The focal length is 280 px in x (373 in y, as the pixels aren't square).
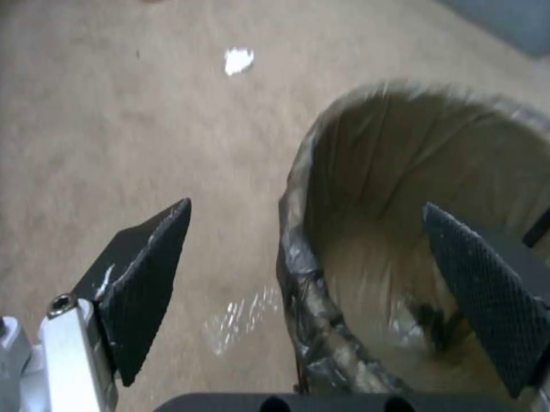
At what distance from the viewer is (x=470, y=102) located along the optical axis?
26.3cm

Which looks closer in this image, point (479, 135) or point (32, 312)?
point (479, 135)

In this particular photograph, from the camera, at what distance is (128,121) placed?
2.063 feet

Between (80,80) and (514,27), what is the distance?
46.01 inches

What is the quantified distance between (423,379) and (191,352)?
0.313 m

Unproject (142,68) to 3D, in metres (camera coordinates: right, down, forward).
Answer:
(-0.348, -0.284, 0.731)

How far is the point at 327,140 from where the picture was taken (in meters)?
0.265

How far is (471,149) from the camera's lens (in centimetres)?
28.3

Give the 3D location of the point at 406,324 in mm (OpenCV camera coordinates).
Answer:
(194, 124, 411)

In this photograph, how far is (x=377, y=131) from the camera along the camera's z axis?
0.291 m

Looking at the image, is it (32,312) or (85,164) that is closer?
(32,312)

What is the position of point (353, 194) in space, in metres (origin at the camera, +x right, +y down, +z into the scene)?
(0.096, -0.016, 0.341)

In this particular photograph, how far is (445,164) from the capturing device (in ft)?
1.002

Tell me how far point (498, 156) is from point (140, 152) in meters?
0.592

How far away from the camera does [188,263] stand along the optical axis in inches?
18.24

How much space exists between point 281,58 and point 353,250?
1.695 ft

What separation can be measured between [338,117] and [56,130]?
646 mm

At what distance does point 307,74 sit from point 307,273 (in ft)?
2.067

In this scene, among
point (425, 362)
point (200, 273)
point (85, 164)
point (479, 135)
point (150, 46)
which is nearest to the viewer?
point (479, 135)

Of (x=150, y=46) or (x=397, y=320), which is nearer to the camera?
(x=397, y=320)

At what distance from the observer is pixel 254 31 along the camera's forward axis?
83.3cm

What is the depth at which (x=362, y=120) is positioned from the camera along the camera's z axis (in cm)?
27.7

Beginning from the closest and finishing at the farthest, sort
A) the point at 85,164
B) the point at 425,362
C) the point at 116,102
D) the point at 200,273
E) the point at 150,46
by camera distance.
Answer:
the point at 425,362 → the point at 200,273 → the point at 85,164 → the point at 116,102 → the point at 150,46
